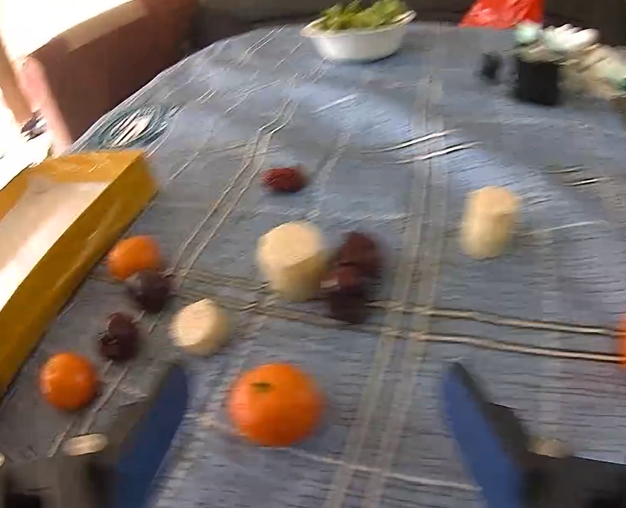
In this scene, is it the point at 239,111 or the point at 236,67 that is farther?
the point at 236,67

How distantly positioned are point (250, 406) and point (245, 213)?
0.546ft

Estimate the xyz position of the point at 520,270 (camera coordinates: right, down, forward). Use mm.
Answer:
(120, 9, 202)

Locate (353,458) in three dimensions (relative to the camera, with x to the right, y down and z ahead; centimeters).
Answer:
(1.7, 8.7, 14.9)

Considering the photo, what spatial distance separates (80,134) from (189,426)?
1.49 m

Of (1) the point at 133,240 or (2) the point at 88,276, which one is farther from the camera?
(2) the point at 88,276

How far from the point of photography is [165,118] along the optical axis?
0.45 metres

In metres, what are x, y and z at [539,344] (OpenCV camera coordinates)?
(0.114, 0.045, 0.167)

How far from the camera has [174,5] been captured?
4.865 feet

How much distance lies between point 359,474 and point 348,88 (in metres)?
0.34

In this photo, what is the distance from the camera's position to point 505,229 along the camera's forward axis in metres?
0.20

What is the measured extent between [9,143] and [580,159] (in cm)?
317.8

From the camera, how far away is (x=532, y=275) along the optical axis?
197 millimetres

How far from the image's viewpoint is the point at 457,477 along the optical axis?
13.3 cm

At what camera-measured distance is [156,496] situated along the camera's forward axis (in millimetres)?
145

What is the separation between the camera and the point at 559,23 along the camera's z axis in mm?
989

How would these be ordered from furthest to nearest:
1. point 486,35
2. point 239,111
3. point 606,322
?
point 486,35
point 239,111
point 606,322

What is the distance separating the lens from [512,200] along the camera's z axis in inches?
7.86

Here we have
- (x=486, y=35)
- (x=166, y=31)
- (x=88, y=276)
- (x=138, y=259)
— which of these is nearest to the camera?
(x=138, y=259)

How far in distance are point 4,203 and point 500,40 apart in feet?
2.35

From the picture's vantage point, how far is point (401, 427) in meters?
0.15

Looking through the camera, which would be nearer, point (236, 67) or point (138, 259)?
point (138, 259)

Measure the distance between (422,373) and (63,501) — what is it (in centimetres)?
15.6
